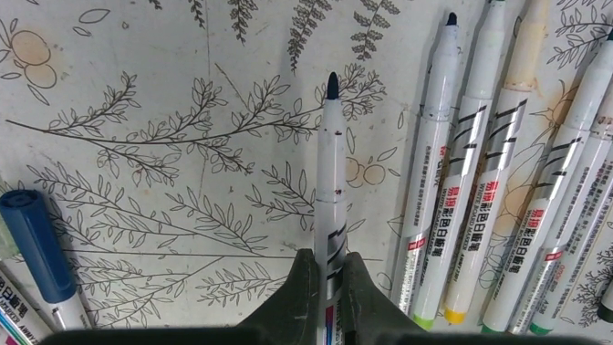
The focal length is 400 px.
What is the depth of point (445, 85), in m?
0.13
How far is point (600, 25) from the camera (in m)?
0.13
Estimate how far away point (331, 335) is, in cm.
12.3
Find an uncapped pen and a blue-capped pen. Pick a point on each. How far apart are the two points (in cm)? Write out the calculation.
Uncapped pen: pixel (331, 172), depth ≈ 11.6 cm
Blue-capped pen: pixel (36, 245), depth ≈ 13.2 cm
Offset in the image plane ≈ 10.3 cm
Depth offset = 13.2 - 11.6 = 1.6 cm
Straight-line distance = √(offset in the image plane² + depth offset²) = √(10.3² + 1.6²) = 10.4 cm
